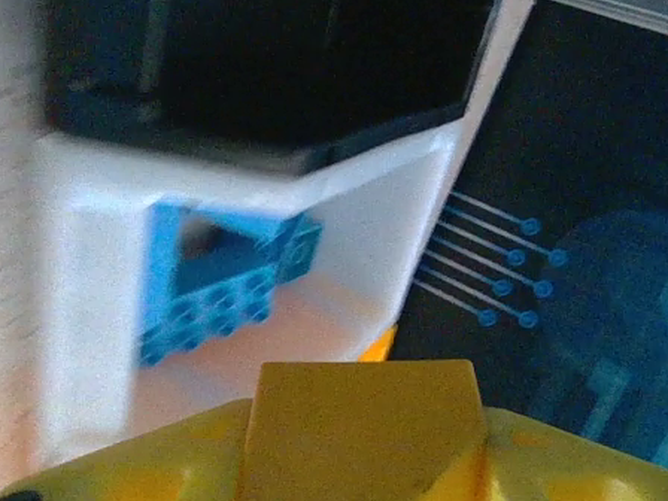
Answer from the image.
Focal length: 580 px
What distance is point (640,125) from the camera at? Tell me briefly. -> I'd estimate 570 millimeters.
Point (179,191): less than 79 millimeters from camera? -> no
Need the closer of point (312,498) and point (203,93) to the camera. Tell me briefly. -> I'd say point (312,498).
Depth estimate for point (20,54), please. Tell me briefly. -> About 162 millimeters from the camera.
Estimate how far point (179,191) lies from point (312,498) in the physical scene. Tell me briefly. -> The distance is about 109 millimeters.
